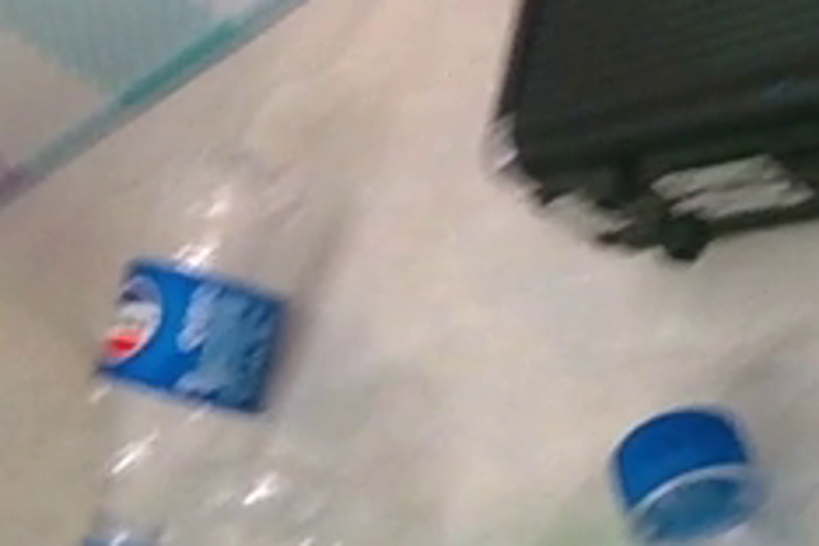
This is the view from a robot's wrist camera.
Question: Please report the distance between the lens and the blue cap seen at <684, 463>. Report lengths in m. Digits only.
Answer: 0.303

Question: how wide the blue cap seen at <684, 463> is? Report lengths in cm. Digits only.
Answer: 3.0

